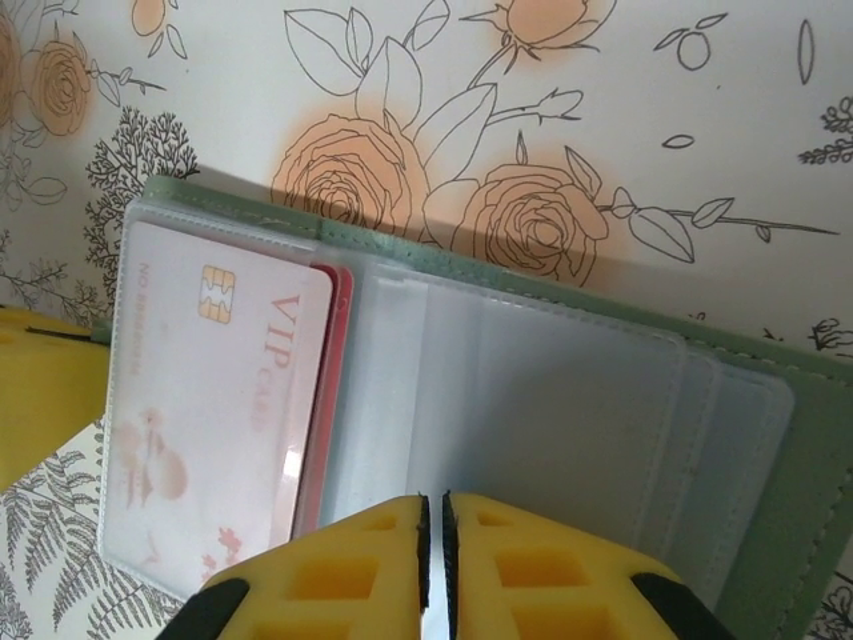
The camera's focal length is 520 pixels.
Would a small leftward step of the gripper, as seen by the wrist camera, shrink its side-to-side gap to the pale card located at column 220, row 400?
yes
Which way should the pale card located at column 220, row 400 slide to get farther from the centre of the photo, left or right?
left
